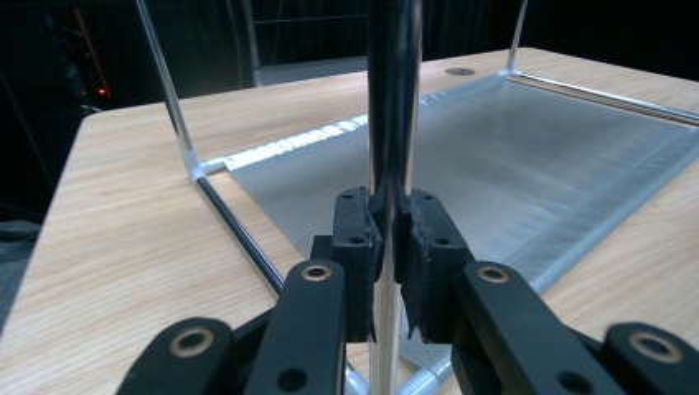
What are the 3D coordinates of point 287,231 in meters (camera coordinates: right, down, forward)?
(-0.045, 0.024, 0.258)

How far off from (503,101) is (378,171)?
0.457 meters

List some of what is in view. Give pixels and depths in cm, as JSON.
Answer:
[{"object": "shiny upright post", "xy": [394, 99], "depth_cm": 7.5}]

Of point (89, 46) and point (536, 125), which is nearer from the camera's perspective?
point (536, 125)

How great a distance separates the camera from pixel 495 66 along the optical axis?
622mm

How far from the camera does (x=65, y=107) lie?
116.4 cm

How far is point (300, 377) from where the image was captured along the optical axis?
0.049 m

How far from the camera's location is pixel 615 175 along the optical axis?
0.311 m

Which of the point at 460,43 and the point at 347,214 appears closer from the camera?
the point at 347,214

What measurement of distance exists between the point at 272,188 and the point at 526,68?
523mm

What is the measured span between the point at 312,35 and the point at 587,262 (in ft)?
6.130

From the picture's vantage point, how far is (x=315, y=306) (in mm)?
61

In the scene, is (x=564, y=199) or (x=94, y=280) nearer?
(x=94, y=280)

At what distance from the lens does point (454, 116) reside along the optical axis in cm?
43.7

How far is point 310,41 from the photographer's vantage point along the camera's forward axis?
72.87 inches

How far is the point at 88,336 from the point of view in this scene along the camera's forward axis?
188 millimetres

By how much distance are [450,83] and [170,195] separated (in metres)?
0.427

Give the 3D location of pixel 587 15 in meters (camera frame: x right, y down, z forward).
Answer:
(0.843, -0.648, 1.259)
